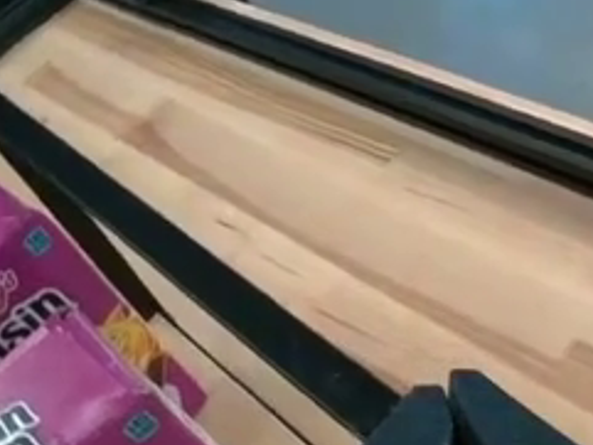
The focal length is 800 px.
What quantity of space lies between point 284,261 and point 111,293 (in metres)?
0.166

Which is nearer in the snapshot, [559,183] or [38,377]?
[38,377]

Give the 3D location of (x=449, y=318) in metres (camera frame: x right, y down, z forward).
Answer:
(0.071, 0.045, 0.365)

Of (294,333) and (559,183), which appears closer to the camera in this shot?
(294,333)

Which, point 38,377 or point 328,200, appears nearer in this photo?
point 38,377

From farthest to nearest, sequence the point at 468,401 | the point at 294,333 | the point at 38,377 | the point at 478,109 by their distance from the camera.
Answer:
1. the point at 478,109
2. the point at 38,377
3. the point at 294,333
4. the point at 468,401

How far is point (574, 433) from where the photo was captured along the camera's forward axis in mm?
309

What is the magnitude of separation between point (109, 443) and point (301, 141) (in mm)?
318

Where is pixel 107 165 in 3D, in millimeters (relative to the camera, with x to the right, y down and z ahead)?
(-120, -36, 531)

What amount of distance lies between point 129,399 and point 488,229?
9.79 inches

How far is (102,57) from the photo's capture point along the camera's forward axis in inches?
24.45

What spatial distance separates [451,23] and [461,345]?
1764mm

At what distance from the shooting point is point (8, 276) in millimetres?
241

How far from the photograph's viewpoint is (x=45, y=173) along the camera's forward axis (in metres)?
0.226

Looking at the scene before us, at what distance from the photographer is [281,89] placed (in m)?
0.522

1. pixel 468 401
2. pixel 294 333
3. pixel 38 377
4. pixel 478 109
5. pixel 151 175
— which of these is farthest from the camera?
pixel 151 175

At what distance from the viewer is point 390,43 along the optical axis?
2021mm

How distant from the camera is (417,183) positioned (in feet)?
1.402

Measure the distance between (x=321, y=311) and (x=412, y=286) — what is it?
0.153 ft

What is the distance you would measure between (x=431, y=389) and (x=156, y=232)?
0.364 ft

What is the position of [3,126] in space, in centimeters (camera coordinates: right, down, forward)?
(-8.6, -2.8, 24.7)

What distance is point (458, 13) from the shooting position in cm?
201.5

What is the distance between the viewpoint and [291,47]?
1.746ft
